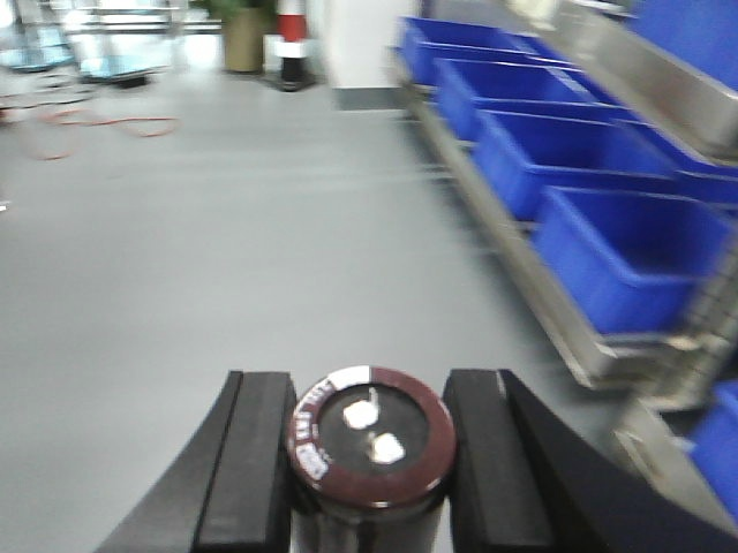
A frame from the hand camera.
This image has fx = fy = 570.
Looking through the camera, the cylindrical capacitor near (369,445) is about 0.11 meters away.
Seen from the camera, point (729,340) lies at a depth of 1.07 meters.
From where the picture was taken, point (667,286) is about 1.13 meters away.
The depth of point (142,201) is 2.05 meters.
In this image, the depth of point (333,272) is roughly 1.81 meters.
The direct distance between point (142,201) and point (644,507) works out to 2.15 meters.
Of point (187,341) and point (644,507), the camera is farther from point (187,341).
